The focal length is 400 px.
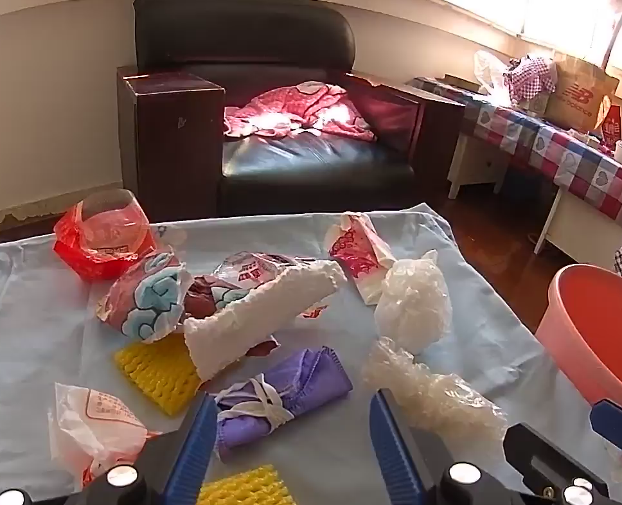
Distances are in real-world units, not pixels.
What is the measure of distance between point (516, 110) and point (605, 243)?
28.04 inches

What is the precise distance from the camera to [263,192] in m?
0.894

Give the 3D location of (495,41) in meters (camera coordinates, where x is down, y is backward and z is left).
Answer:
(-1.275, -1.923, -1.079)

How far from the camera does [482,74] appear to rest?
5.571 feet

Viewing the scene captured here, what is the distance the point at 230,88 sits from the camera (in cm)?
118.4

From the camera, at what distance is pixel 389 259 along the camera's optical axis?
311 mm

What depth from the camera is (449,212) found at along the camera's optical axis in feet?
5.734

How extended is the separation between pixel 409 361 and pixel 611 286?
1.074ft

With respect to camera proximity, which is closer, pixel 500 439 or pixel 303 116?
pixel 500 439

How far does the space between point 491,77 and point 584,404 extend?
6.114 feet

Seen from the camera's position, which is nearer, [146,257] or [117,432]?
[117,432]

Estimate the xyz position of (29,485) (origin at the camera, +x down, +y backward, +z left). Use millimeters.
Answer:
(121, -147, 154)

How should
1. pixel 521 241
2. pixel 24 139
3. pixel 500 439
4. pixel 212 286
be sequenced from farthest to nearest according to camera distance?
pixel 521 241 > pixel 24 139 > pixel 212 286 > pixel 500 439

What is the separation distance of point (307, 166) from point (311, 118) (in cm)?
34.1

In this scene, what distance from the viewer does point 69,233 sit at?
0.299m

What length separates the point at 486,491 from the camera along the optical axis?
0.064 meters

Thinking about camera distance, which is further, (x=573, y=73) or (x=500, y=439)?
(x=573, y=73)

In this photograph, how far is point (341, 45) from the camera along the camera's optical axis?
1.364 m

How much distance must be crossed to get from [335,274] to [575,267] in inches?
11.45

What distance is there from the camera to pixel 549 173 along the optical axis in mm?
1372

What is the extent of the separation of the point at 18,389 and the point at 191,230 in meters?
0.207

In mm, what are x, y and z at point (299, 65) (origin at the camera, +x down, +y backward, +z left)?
(-675, -1318, 35)

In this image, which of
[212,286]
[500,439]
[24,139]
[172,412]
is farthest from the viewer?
[24,139]
